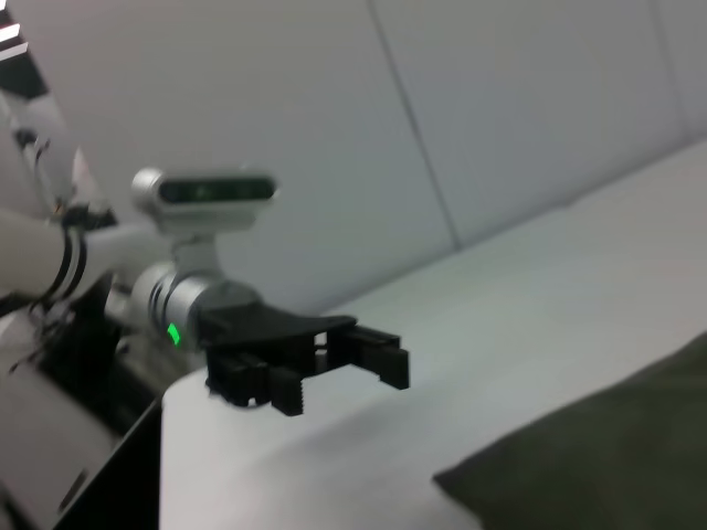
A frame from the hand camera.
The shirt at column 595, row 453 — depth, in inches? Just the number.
16.6
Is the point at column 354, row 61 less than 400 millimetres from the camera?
Nope.
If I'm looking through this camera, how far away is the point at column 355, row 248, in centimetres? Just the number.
91.3
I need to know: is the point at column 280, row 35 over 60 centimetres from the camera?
Yep.
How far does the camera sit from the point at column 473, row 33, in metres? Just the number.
0.880
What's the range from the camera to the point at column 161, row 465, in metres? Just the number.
0.652
